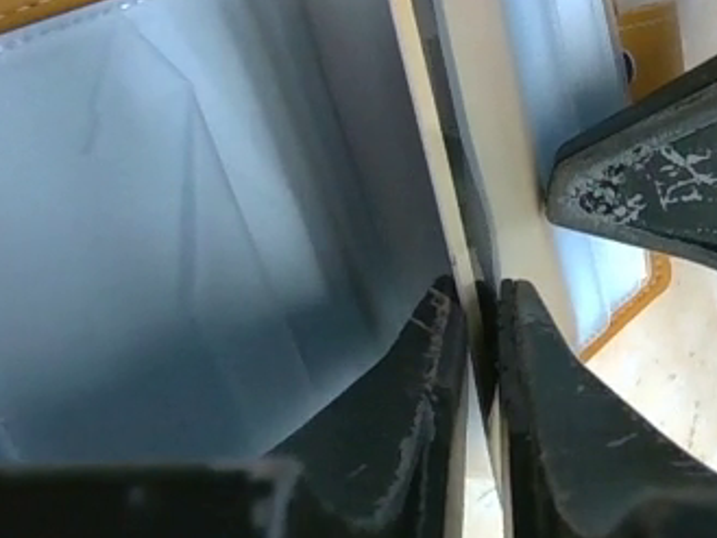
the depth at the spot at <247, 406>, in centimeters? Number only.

14.0

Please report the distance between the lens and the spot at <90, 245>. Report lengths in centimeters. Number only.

12.5

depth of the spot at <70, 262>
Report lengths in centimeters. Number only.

12.3

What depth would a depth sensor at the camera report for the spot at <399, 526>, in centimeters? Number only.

7.3

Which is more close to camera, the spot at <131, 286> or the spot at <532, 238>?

spot at <131, 286>

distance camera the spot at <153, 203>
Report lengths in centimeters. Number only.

13.0

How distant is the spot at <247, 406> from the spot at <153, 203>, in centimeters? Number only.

3.2

